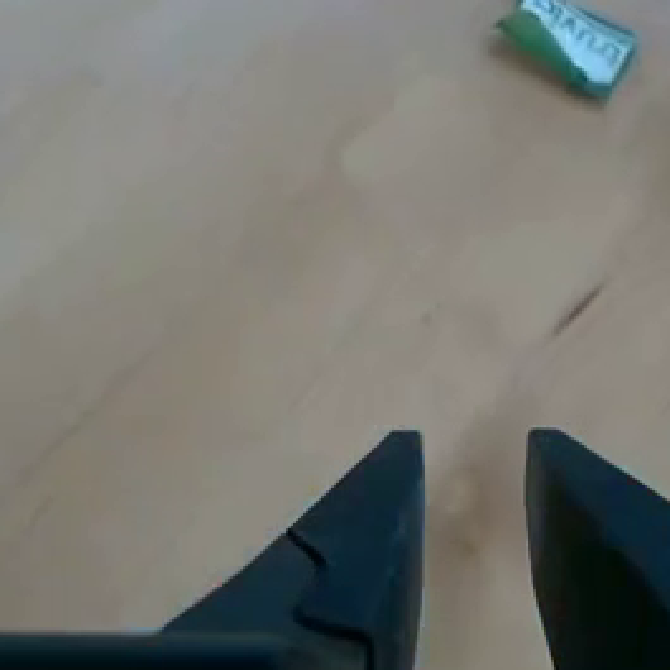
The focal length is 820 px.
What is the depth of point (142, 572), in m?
0.24
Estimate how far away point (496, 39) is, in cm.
31.4
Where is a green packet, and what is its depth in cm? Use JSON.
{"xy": [585, 49], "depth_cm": 31.4}
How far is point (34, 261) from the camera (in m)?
0.26
